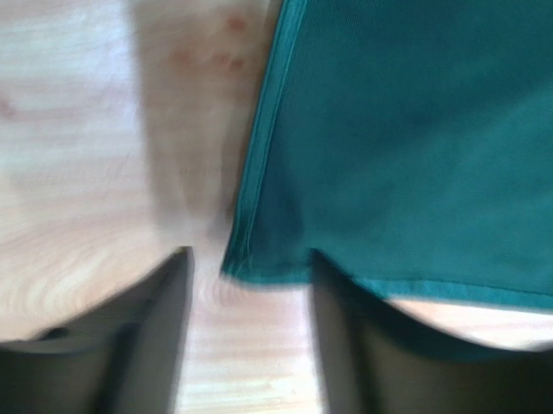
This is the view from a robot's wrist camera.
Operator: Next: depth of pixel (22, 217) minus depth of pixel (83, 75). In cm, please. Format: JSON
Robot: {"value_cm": 2.7}
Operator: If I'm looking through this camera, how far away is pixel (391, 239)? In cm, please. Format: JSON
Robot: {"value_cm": 17.6}
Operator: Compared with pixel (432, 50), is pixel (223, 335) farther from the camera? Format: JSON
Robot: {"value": true}
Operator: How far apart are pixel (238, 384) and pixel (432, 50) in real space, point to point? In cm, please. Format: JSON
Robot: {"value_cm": 19.3}
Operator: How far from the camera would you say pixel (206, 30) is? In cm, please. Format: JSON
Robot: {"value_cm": 12.1}
